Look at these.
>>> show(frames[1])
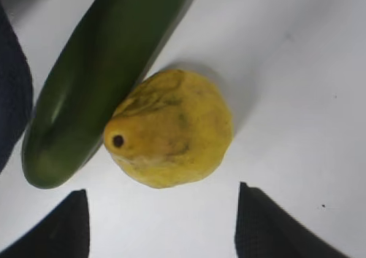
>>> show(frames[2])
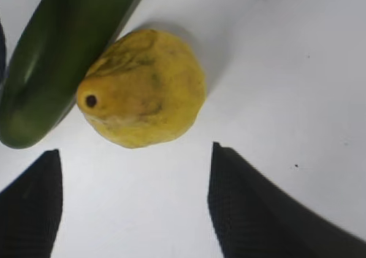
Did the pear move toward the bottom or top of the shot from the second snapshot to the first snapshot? bottom
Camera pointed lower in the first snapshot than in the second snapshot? no
